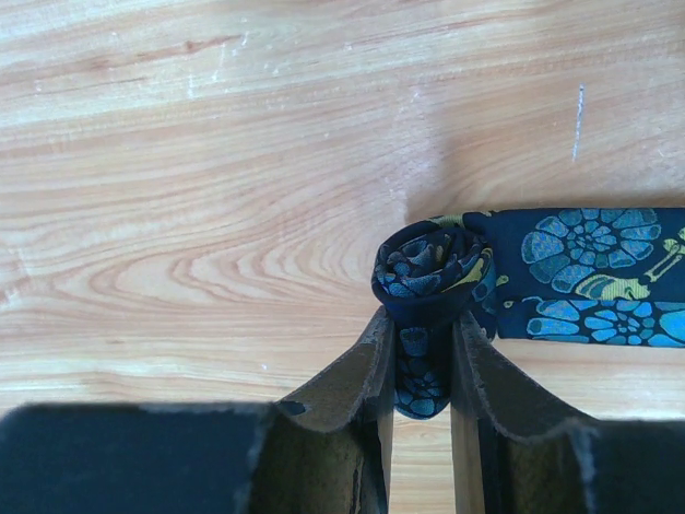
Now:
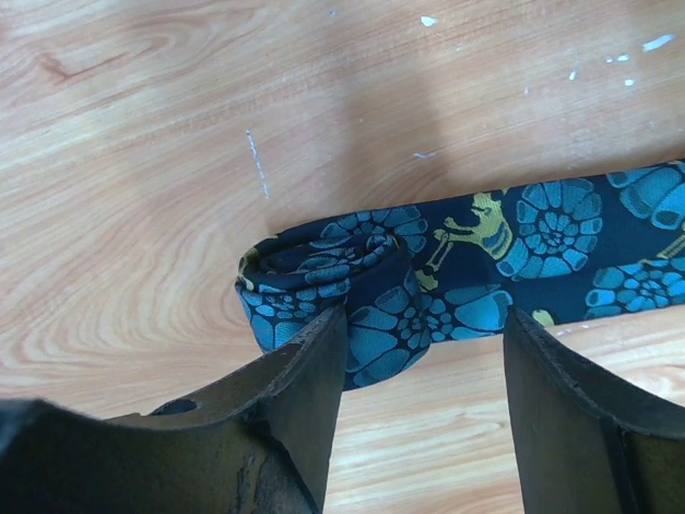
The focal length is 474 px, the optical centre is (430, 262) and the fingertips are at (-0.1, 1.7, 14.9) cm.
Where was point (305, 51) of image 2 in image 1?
[681, 12]
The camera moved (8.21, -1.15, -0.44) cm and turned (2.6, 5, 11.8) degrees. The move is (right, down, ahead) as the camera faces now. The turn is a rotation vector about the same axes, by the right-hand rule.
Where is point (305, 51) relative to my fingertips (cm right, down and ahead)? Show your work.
In image 1: (681, 12)
Lens distortion: small
Corrected for the turn = (681, 12) rotated by (-2.6, -5, -11.8) degrees = (575, 8)
Shift in x = 575 − 305 = 270 px
Pixels from centre = 575 − 430 = 145 px
Depth = (focal length × move right − pixels from centre × move ahead) / shift = (474 × 8.21 − 145 × (-0.44)) / 270 = (3891.54 − (-63.8)) / 270 = 3955.34 / 270 = 14.6 cm
Right of the camera = (x − centre x) × depth / focal length = (305 − 430) × 14.6 / 474 = -3.9 cm
Down from the camera = (y − centre y) × depth / focal length = (51 − 262) × 14.6 / 474 = -6.5 cm
From the fingertips = (right, down, depth) − fingertips = (-3.9, -6.5, 14.6) − (-0.1, 1.7, 14.9) = (-3.8, -8.2, -0.3) cm
Is that point where the fingertips would close? no
